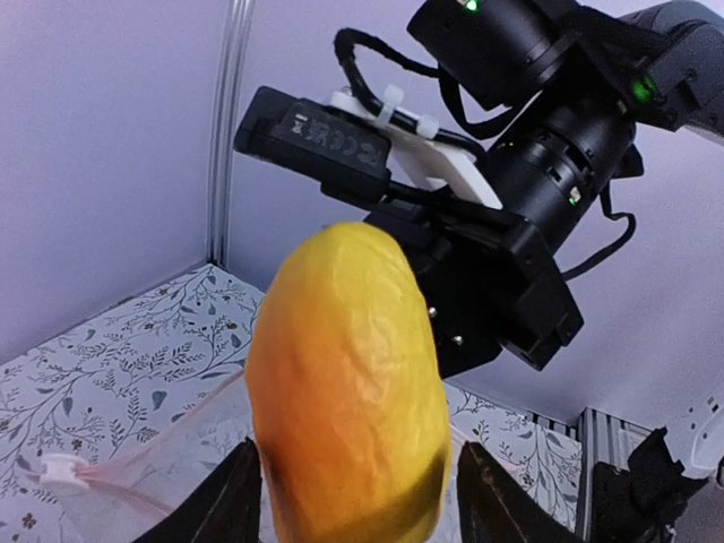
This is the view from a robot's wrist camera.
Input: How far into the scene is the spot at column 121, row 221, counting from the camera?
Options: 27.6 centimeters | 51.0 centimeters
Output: 51.0 centimeters
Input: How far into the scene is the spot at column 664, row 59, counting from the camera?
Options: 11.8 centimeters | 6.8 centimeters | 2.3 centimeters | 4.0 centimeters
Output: 11.8 centimeters
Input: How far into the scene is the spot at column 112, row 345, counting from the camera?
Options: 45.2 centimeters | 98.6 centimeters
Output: 45.2 centimeters
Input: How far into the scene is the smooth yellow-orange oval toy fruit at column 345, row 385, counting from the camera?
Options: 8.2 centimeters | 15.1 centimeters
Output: 8.2 centimeters
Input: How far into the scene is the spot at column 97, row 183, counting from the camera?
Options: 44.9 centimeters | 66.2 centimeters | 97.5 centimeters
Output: 44.9 centimeters
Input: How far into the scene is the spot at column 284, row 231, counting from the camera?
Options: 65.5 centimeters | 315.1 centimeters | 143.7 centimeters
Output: 65.5 centimeters
